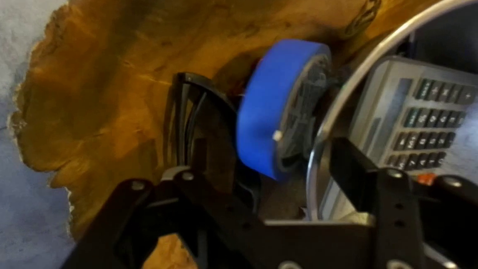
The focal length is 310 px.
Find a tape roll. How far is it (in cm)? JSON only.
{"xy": [288, 83], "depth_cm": 16.4}
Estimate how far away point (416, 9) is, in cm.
23.3
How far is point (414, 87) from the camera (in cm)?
17.7
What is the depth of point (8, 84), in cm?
19.2
